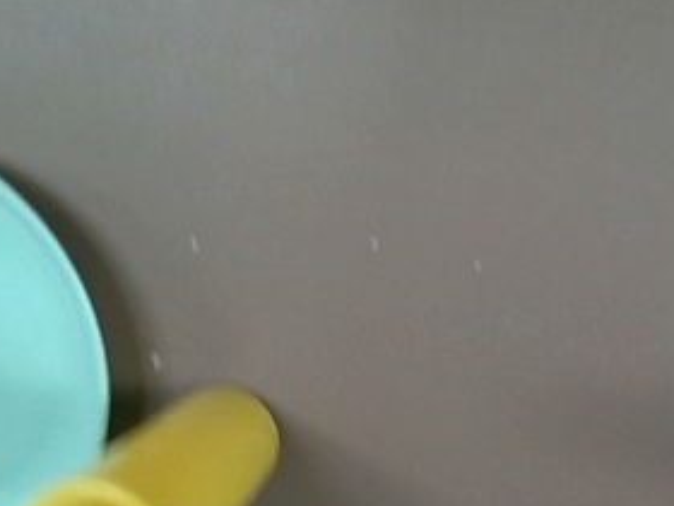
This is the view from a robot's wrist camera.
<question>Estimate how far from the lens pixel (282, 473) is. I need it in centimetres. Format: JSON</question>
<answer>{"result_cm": 40.2}</answer>
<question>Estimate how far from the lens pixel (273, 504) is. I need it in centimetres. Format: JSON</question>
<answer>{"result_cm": 40.4}</answer>
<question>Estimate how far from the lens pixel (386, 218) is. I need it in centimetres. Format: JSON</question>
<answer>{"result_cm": 38.5}</answer>
